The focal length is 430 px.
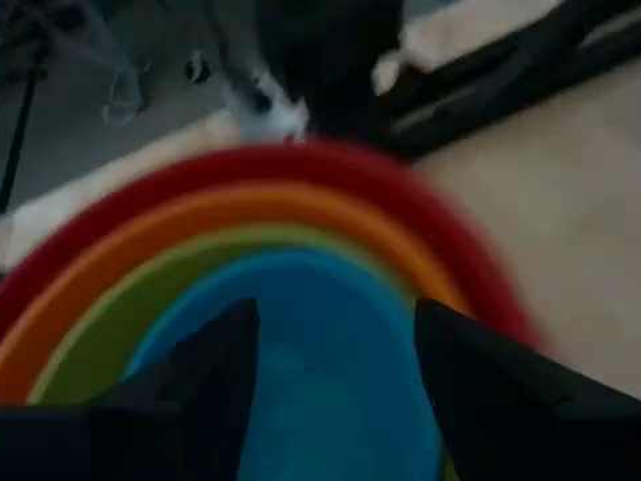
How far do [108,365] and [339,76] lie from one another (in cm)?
20.9

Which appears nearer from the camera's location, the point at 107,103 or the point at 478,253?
the point at 478,253

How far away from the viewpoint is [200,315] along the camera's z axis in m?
0.206

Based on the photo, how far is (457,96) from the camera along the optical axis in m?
0.324

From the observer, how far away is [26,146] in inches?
72.66

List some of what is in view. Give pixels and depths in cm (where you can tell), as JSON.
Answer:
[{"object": "orange bowl", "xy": [64, 289], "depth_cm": 20.6}, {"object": "blue bowl", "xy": [318, 361]}, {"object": "lime green bowl", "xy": [112, 340], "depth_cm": 20.9}]

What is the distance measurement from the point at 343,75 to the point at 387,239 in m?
0.139

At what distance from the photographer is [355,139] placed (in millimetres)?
301

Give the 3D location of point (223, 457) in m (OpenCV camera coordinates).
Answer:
(-0.017, 0.037, 0.073)

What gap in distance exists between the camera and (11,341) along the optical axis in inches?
7.55

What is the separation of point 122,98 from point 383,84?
181.2cm

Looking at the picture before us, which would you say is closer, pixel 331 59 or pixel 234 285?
pixel 234 285

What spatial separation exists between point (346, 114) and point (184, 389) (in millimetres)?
267

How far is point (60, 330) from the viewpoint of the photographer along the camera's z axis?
0.672ft

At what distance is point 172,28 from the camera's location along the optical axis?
83.06 inches

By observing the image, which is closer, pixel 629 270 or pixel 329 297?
pixel 329 297

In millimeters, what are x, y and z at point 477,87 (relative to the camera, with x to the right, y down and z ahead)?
(113, -110, 314)

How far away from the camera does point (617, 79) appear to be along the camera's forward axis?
31.3cm
